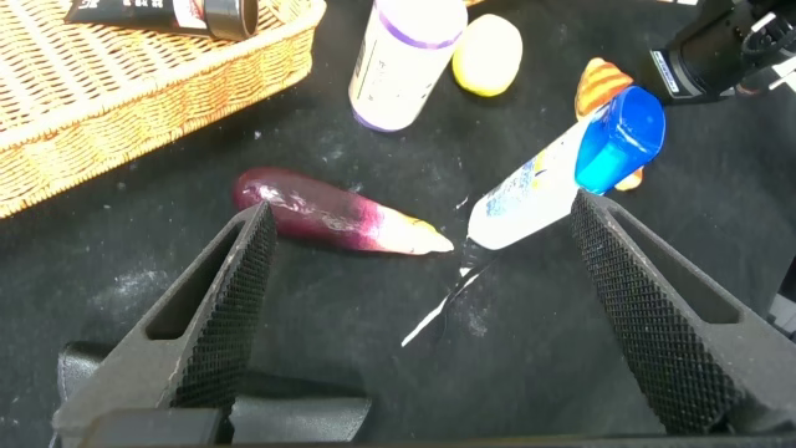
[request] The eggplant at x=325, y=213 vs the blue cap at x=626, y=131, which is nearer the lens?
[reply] the blue cap
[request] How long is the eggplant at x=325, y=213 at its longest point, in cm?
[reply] 15.1 centimetres
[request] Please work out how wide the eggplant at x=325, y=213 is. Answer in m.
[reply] 0.039 metres
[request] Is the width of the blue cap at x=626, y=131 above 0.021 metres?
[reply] yes
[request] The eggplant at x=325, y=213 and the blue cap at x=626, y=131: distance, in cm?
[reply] 18.7 centimetres
